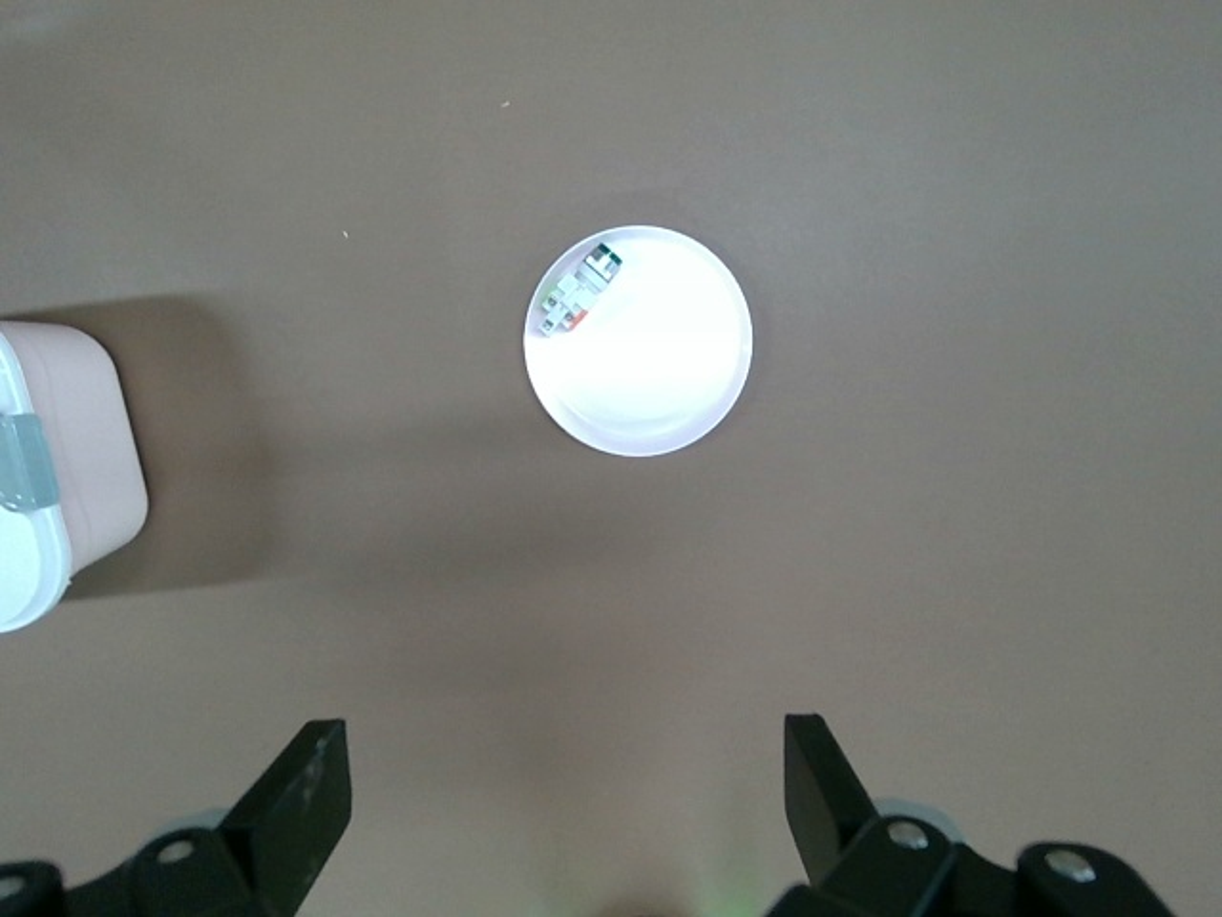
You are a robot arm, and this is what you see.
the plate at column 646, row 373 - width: 0.184 meters
